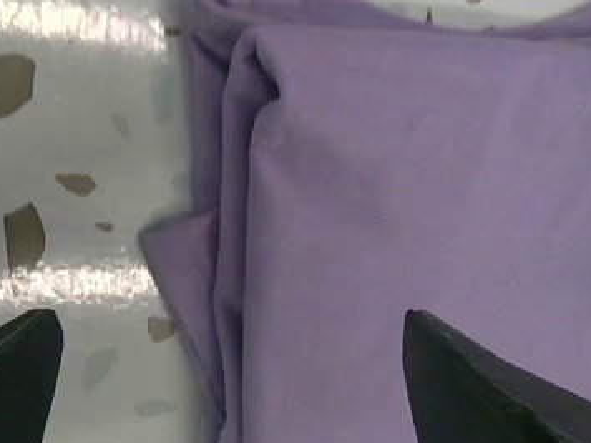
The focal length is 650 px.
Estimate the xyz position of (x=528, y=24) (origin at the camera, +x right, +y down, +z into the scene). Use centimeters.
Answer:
(9.3, -7.9, 26.1)

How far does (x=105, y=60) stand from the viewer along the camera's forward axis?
17.7cm

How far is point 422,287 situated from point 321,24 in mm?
101

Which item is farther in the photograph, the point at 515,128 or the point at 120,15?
the point at 515,128

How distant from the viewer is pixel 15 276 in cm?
17.9

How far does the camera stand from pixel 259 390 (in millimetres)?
208

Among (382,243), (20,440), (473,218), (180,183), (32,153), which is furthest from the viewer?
(473,218)

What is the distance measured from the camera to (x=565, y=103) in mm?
240

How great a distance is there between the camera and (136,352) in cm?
20.6

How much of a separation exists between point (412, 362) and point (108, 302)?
100mm

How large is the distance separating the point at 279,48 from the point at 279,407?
116mm

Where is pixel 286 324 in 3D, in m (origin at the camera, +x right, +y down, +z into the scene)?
(-0.003, 0.033, 0.206)

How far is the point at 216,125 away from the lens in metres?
0.197

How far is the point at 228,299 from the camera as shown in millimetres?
204

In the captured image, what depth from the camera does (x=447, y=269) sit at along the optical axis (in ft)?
0.799

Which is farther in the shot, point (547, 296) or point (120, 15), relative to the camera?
point (547, 296)

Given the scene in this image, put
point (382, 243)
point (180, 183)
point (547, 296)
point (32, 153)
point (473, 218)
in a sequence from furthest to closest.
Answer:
point (547, 296) → point (473, 218) → point (382, 243) → point (180, 183) → point (32, 153)

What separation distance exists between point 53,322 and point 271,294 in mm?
74

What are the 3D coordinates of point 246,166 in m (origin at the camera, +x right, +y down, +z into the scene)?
(-0.014, -0.016, 0.189)

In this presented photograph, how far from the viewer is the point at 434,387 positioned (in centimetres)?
12.4

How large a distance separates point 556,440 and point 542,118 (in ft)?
0.594

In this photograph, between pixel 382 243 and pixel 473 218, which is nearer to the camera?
pixel 382 243

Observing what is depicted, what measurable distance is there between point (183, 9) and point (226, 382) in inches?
4.63
